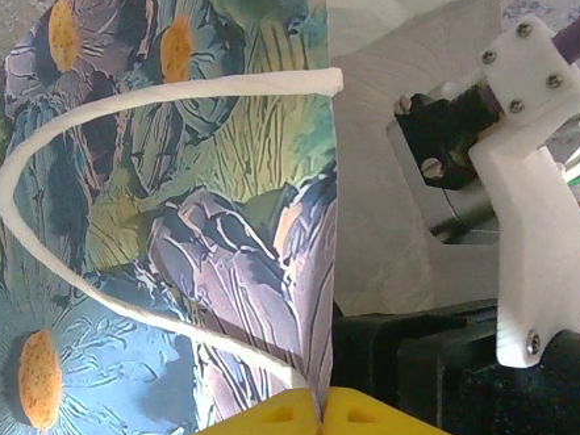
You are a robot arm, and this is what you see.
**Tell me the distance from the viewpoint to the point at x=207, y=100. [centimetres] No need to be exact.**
about 12 cm

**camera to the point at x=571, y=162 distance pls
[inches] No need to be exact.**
about 23 in

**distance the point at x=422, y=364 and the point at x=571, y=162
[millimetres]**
about 582 mm

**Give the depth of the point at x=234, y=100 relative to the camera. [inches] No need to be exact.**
about 4 in

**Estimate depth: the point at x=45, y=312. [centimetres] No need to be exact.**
about 18 cm

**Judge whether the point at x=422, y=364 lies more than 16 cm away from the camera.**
no

